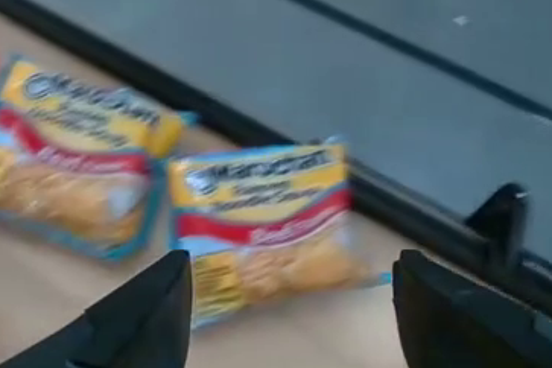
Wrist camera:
> Are my finger tips less than 31 centimeters off from the blue-edged packet near (260, 218)?
yep
